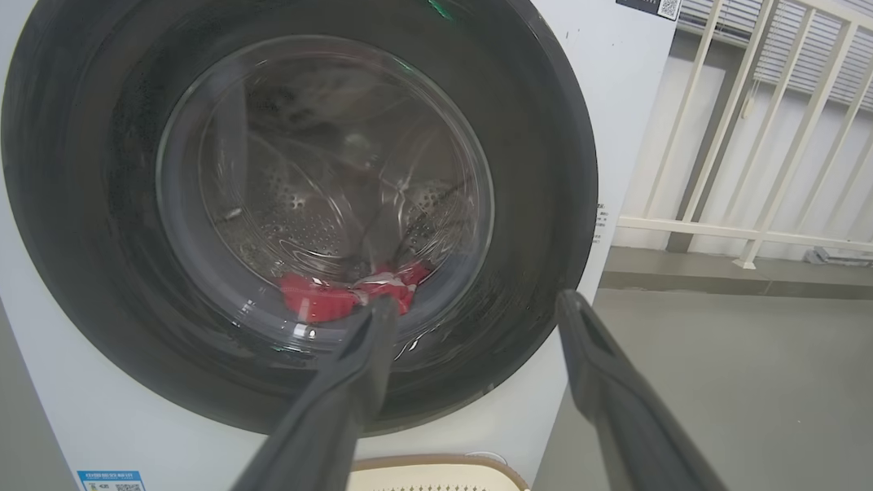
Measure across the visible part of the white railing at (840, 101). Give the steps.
Physical size: about 80.5 cm
Edge pixels: (799, 244), (865, 14)
Size in the image = sqrt((865 - 799)^2 + (244 - 14)^2) = 239 px
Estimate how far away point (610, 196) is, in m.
0.423
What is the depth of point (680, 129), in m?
1.439
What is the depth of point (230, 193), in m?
0.402
